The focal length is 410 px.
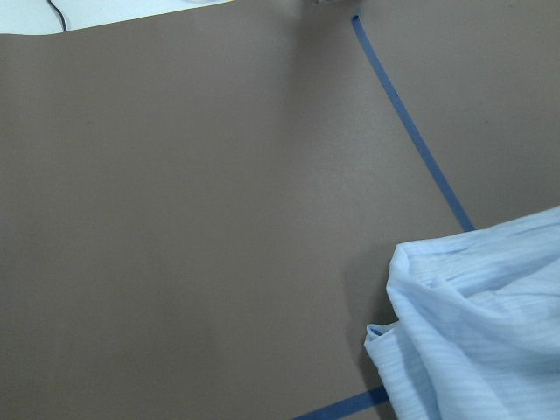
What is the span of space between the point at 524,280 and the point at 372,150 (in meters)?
0.160

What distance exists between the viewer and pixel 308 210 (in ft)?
1.107

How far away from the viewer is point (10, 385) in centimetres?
27.5

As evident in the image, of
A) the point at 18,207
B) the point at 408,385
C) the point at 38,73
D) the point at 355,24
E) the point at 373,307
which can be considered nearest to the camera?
the point at 408,385

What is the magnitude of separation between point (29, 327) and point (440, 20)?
0.479 metres

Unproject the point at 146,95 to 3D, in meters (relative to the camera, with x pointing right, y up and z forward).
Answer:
(-0.125, 0.109, 0.379)

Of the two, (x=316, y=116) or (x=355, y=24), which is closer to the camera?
(x=316, y=116)

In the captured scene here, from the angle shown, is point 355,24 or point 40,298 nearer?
point 40,298

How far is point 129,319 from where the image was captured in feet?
0.971

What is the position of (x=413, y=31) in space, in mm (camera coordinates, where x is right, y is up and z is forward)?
(140, 191, 429)

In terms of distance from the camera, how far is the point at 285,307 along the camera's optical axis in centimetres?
30.4

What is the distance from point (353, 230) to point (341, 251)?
0.83 inches

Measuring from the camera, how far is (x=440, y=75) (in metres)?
0.405

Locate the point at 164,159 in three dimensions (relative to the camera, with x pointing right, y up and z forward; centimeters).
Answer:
(-10.0, 4.6, 35.2)

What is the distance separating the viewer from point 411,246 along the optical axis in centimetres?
32.7

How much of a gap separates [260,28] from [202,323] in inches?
11.80

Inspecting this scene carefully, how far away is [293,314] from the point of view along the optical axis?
302 mm

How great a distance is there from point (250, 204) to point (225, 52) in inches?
6.68

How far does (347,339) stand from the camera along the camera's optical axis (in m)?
0.296

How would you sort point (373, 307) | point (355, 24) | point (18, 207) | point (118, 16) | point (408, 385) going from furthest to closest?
point (118, 16) → point (355, 24) → point (18, 207) → point (373, 307) → point (408, 385)

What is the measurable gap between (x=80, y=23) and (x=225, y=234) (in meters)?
0.423

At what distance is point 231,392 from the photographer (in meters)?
0.279
